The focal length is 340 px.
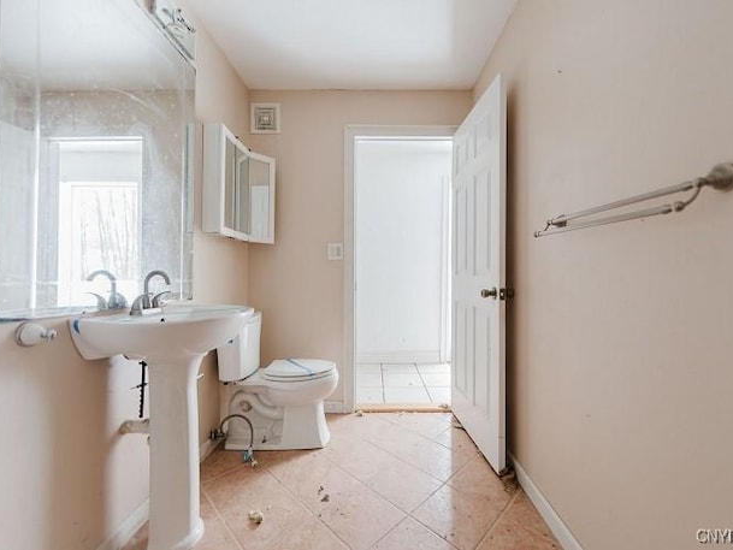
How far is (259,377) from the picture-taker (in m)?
1.97

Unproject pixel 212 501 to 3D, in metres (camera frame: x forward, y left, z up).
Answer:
(1.47, 0.67, -0.98)

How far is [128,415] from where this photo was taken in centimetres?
127

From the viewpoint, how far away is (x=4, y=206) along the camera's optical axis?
84cm

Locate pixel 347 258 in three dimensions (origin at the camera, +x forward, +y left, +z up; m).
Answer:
(2.38, 0.14, 0.12)

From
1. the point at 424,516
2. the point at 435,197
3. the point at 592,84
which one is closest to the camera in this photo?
the point at 592,84

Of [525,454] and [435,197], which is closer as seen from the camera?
[525,454]

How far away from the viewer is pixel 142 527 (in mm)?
1299

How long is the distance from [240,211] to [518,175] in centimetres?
156

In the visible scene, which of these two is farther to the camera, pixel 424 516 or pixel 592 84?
pixel 424 516

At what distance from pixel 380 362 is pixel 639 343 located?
2801mm

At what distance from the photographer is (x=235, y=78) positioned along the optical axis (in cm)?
217

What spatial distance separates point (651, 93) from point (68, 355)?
1.78 meters

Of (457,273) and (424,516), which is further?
(457,273)

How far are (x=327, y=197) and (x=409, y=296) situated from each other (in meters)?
1.58

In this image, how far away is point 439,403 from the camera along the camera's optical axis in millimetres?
2555

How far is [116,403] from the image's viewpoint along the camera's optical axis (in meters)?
1.21

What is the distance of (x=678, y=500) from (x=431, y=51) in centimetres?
219

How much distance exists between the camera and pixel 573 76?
1.22 m

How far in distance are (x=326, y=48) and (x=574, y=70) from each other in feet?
4.42

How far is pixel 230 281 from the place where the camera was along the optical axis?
2093 mm

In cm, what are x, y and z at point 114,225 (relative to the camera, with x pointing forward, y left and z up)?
(121, 90, 18)

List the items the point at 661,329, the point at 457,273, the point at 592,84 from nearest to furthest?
the point at 661,329 < the point at 592,84 < the point at 457,273
